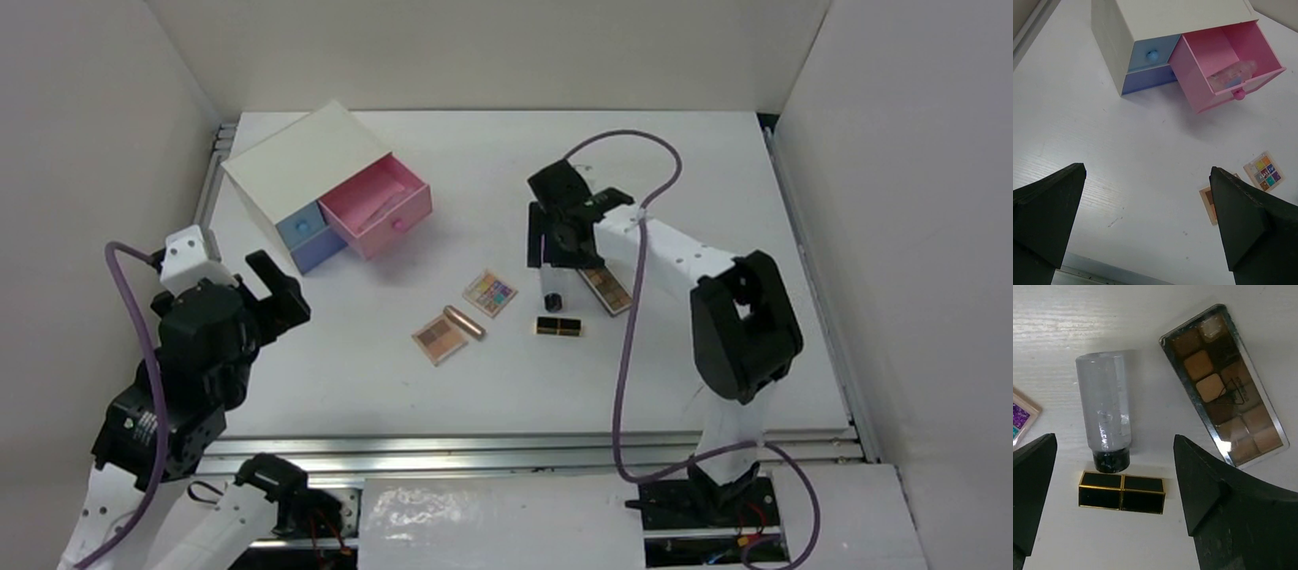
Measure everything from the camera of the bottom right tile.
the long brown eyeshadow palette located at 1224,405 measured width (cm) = 5.4
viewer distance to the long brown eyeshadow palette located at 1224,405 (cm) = 21.3
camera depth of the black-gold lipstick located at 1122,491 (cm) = 22.7
